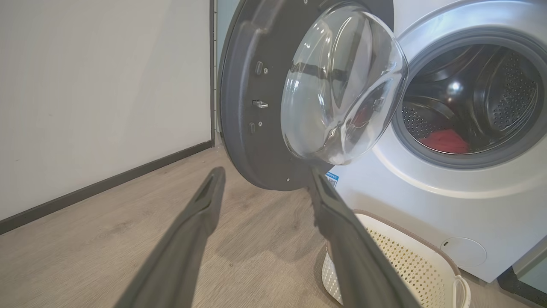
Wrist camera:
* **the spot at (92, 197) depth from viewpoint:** 76.3 centimetres
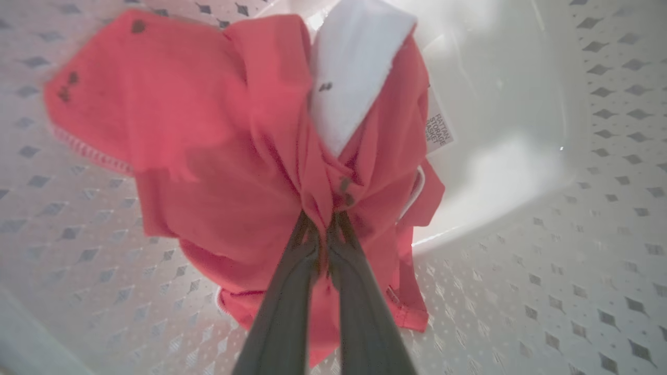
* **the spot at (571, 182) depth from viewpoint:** 15.4 centimetres
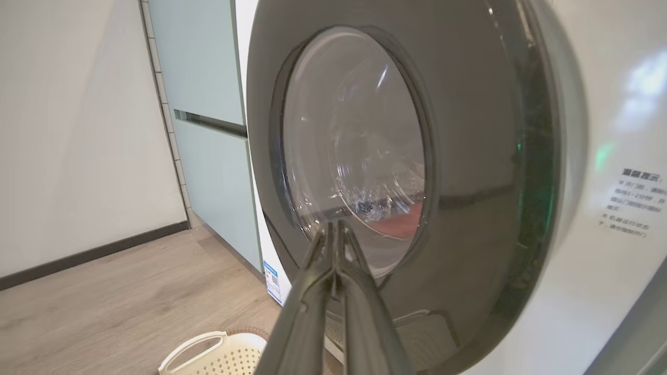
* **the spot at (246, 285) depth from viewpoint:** 80.3 centimetres
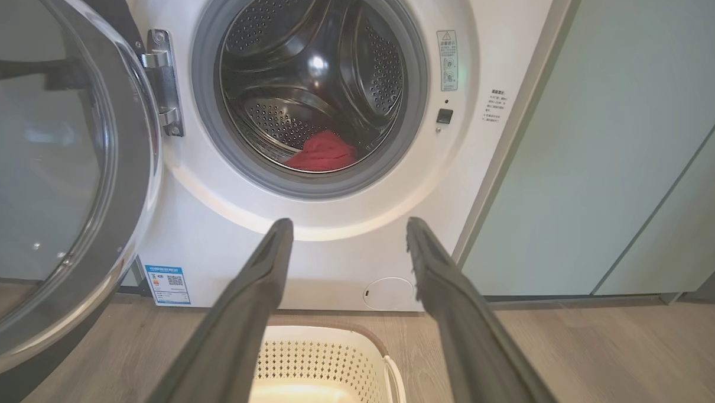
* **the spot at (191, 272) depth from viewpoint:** 56.5 centimetres
